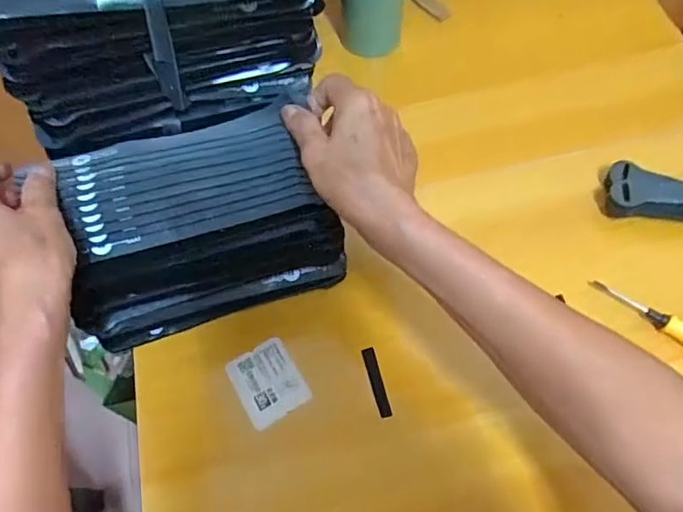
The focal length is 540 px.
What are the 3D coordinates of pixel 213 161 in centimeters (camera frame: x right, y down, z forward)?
(-8.7, -6.4, 36.7)

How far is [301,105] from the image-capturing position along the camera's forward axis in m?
0.374

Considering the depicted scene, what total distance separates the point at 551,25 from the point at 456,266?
466 millimetres

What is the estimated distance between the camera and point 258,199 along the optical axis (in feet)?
1.172

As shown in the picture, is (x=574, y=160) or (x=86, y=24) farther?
(x=574, y=160)

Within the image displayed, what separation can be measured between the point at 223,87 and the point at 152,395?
241 millimetres

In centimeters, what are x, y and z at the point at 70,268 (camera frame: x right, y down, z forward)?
(-14.7, 0.7, 29.3)

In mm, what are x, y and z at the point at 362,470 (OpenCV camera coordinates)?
(20, 199, 500)

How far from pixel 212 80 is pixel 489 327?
25.6cm

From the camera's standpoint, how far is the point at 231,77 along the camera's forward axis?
388mm

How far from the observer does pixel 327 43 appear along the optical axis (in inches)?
24.11

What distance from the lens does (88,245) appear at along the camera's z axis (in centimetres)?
34.4

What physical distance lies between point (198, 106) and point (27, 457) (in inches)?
10.18

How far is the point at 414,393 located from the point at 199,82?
12.78 inches

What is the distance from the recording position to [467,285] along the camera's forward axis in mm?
291

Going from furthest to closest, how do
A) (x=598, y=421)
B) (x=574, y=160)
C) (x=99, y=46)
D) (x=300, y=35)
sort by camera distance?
(x=574, y=160) → (x=300, y=35) → (x=99, y=46) → (x=598, y=421)

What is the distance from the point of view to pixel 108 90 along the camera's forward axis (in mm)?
367

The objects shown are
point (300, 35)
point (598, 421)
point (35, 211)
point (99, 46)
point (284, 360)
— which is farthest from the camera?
point (284, 360)

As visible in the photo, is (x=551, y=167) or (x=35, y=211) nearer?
(x=35, y=211)

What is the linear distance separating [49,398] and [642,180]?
477 mm

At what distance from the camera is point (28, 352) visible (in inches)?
10.34

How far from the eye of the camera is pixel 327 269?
0.425m

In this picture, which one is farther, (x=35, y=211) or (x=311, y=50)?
(x=311, y=50)
